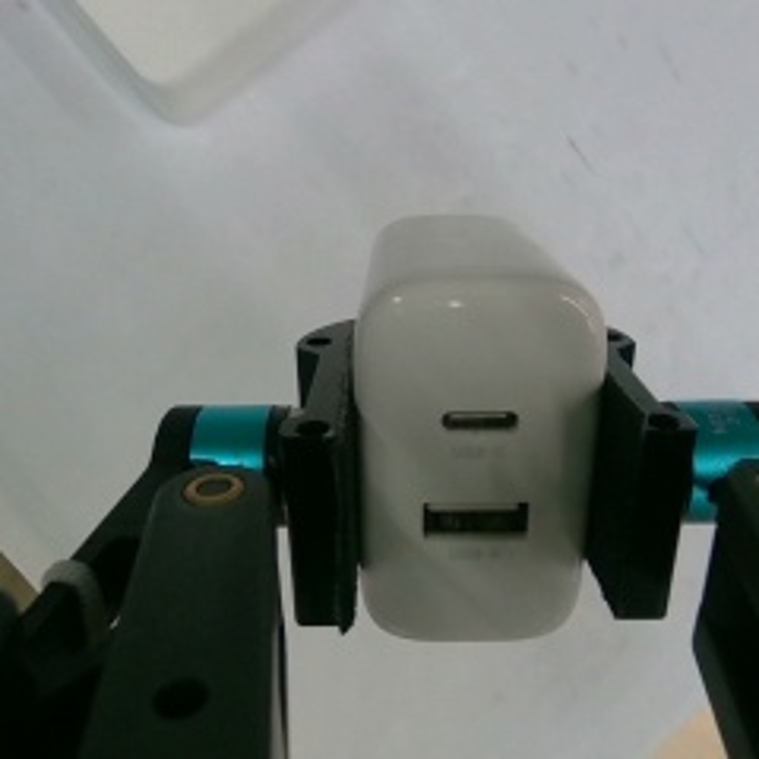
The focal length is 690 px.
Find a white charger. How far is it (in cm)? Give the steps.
Position in the image: (479, 327)
Endpoints: (362, 426), (596, 426)
Apparent size = 596 - 362 = 234 px
Real size ≈ 3.1 cm
Depth = focal length × real size / apparent size = 690 × 3.1 / 234 = 9.1 cm
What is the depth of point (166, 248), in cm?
22.9
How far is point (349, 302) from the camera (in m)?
0.235
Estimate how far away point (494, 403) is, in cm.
9.0
